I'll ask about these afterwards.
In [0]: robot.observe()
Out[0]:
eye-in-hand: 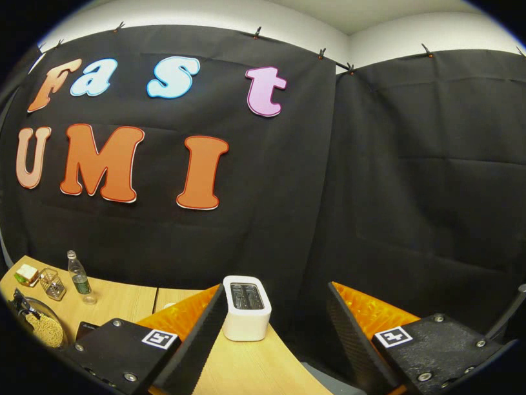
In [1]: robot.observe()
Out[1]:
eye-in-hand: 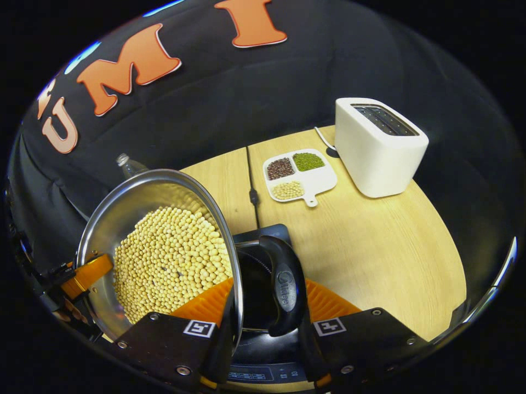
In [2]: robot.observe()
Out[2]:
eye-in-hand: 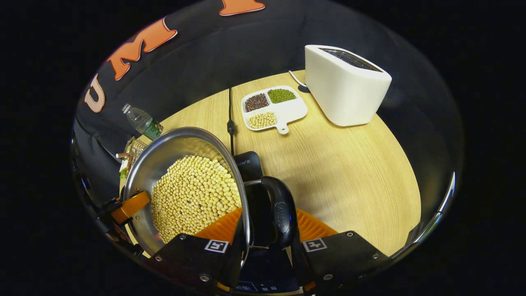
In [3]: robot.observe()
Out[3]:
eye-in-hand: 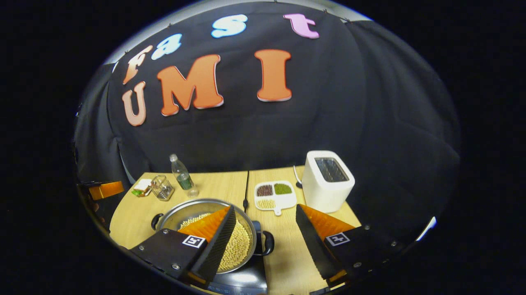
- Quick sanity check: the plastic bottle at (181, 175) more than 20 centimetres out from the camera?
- yes
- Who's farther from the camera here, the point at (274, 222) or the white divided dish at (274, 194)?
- the white divided dish at (274, 194)
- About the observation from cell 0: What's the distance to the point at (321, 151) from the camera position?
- 87.2 centimetres
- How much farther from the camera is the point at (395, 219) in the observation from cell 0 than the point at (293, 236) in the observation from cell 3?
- 27.0 centimetres
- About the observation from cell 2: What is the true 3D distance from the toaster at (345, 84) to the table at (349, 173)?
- 17.3 centimetres
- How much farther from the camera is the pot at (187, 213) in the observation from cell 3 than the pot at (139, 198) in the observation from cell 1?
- 9.3 centimetres
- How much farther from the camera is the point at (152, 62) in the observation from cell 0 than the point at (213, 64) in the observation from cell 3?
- 17.5 centimetres
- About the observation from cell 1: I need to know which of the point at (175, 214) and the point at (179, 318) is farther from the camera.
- the point at (175, 214)
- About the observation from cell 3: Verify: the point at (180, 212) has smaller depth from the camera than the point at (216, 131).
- yes
